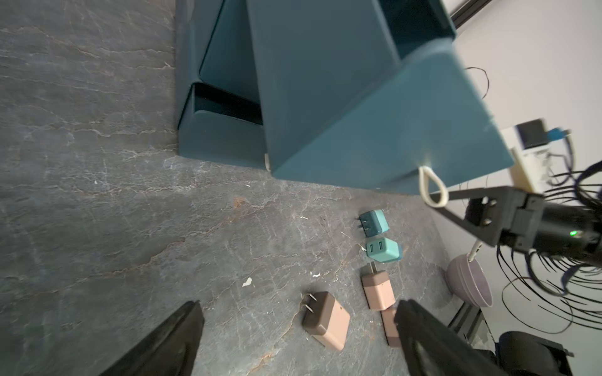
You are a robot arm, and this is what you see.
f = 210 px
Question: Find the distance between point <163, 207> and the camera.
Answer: 19.3 cm

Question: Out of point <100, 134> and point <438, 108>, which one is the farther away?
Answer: point <100, 134>

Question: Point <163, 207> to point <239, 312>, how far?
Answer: 11.7 cm

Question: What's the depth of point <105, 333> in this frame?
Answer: 14.3 cm

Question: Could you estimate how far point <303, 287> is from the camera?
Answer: 25.8 cm

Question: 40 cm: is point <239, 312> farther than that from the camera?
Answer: no

